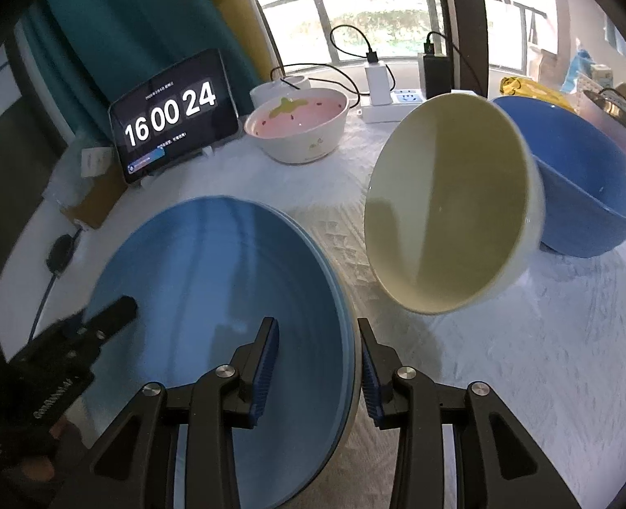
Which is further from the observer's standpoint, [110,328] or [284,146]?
[284,146]

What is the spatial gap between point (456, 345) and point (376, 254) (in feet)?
0.26

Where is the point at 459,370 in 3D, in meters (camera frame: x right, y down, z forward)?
(0.087, 0.068, 0.120)

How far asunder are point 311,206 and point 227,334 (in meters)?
0.14

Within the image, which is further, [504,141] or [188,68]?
[188,68]

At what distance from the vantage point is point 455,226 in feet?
0.51

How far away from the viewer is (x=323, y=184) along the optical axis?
0.25m

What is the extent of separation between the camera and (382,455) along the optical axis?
10.4cm

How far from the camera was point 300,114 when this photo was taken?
299 millimetres

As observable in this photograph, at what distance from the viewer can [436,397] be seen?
2.50 inches

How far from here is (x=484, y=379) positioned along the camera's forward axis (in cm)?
11.1

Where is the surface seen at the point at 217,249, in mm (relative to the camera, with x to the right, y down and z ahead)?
(-66, -3, 165)

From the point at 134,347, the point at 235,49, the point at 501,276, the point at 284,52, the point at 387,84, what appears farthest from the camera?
the point at 284,52

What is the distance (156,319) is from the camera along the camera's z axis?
157 mm

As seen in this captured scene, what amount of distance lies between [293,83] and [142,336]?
0.36 m

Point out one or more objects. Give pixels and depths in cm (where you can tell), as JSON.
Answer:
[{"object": "large blue bowl", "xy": [585, 186]}, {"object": "power strip", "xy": [400, 100], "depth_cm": 28.8}, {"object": "cream bowl", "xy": [445, 219], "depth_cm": 16.4}, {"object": "pink-lined white bowl", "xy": [302, 121], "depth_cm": 30.1}]

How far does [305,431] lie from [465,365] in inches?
3.92

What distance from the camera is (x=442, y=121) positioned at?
0.12m
